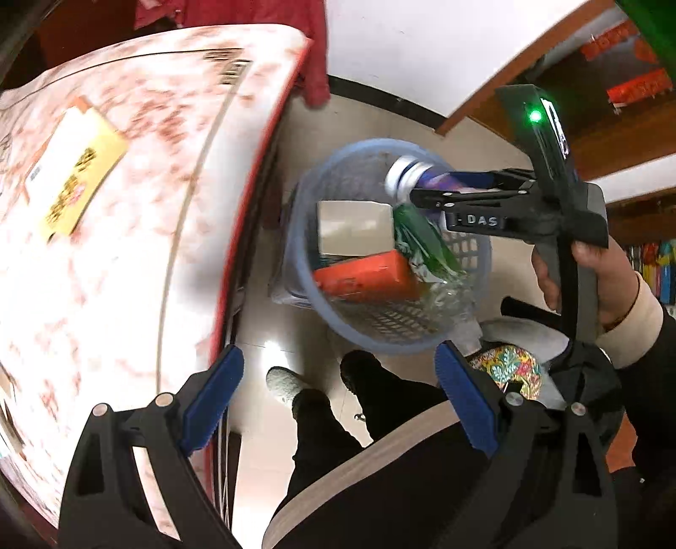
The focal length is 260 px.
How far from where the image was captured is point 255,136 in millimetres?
164

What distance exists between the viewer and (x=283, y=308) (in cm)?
91.7

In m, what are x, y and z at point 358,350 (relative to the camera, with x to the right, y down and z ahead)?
(0.083, 0.278, 0.930)

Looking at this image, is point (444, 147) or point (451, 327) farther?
point (444, 147)

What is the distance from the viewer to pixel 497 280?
3.650 feet

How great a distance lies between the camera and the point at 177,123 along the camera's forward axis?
0.483 feet

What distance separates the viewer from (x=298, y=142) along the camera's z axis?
0.942 m

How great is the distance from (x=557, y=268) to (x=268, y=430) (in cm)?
104.9

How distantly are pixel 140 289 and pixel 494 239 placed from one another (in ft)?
4.480

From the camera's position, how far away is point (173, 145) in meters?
0.147

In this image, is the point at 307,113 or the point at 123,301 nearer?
the point at 123,301

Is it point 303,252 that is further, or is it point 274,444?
point 274,444

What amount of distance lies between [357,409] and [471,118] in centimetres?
161.9

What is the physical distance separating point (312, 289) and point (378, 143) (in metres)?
0.193

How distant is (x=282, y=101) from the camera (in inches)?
6.76

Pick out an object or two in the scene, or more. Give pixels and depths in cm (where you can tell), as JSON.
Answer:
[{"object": "green plastic bottle", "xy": [427, 249], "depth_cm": 29.7}, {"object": "floral cushion", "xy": [507, 368], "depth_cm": 55.0}, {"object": "yellow packet", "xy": [72, 173]}, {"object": "orange carton", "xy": [363, 275], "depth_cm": 28.0}, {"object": "pill bottle", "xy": [418, 178]}, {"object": "marble table", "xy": [106, 237]}]

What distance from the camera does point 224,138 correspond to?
157 mm

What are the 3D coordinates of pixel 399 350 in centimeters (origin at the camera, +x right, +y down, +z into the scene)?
(7.1, 8.3, 27.1)
